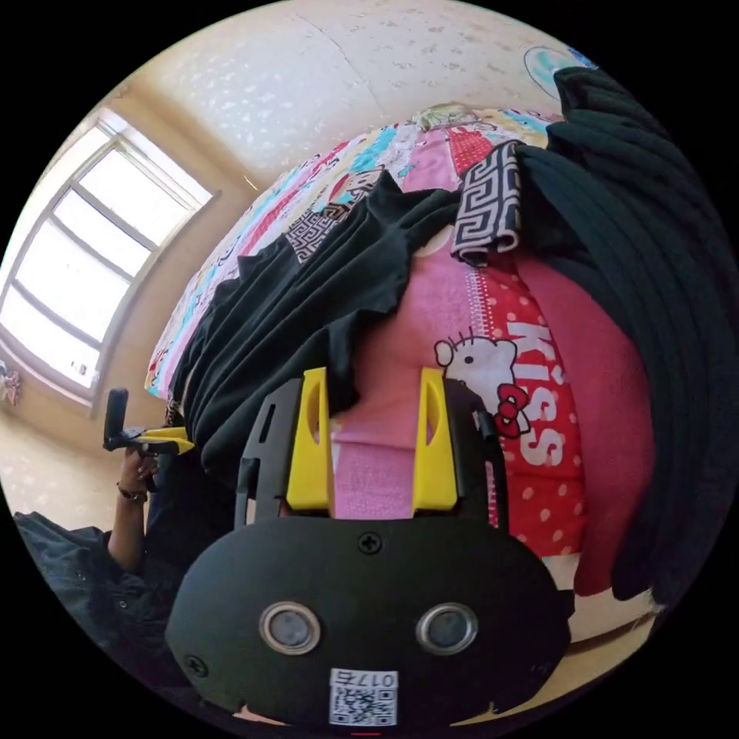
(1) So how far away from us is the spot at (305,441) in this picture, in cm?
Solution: Estimated at 7.7 centimeters.
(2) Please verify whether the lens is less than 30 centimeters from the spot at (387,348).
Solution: yes
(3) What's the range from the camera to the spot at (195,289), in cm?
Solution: Estimated at 72.2 centimeters.
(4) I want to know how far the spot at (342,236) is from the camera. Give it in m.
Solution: Maybe 0.250 meters.
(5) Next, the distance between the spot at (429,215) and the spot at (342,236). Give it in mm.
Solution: ~117 millimeters
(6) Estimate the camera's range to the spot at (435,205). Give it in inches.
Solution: Approximately 7.5 inches.
